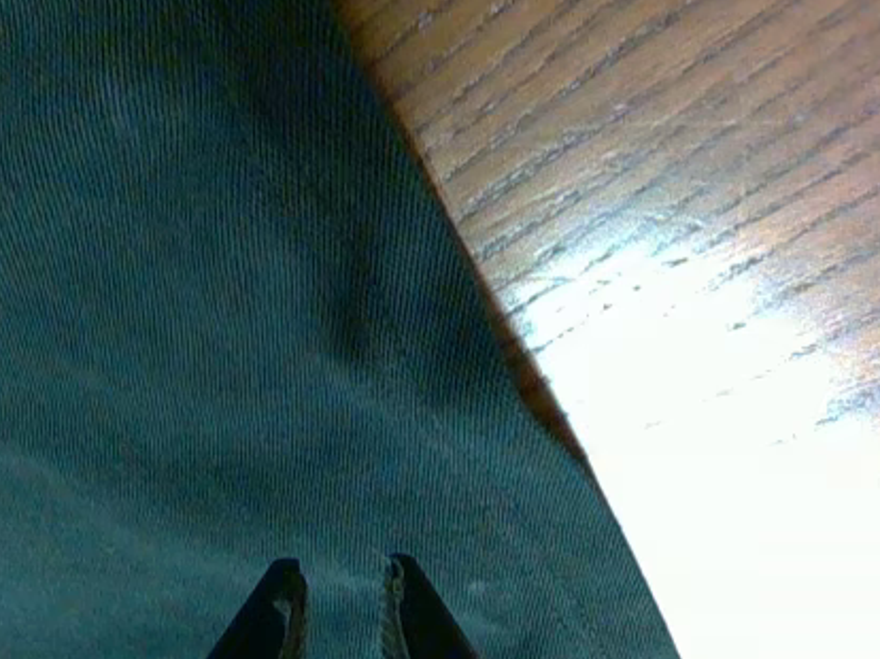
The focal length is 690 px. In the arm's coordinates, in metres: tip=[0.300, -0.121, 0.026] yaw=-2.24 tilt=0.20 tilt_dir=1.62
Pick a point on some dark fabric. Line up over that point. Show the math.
Dark fabric: at (88, 360)
Spot straight below the gripper: (376, 440)
Offset right in the image ≈ -0.055 m
Offset up in the image ≈ 0.011 m
Image right, in the arm's axes = (cos(yaw), sin(yaw)) = (cos(-2.24), sin(-2.24)) = (-0.620, -0.784)
Image up, in the arm's axes = (-sin(yaw), cos(yaw)) = (0.784, -0.620)
Move = offset right · image right + offset up · image up = -0.055 · (-0.620, -0.784) + 0.011 · (0.784, -0.620) = (0.043, 0.036) m
Target = tip + move = (0.300, -0.121) + (0.043, 0.036) = (0.343, -0.085) m
Length of the move = √(0.043² + 0.036²) = 0.056 m
Already lined up (within 0.02 m)? 0.056 ≥ 0.02, so no
